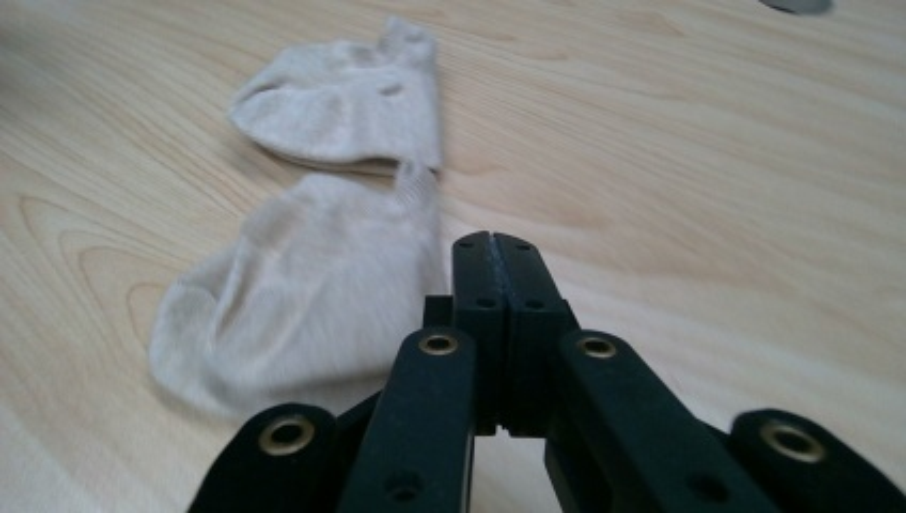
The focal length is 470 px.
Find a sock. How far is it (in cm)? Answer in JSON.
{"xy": [334, 107], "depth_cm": 19.3}
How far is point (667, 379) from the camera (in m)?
0.15
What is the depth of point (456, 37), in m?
0.27
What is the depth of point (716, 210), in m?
0.19
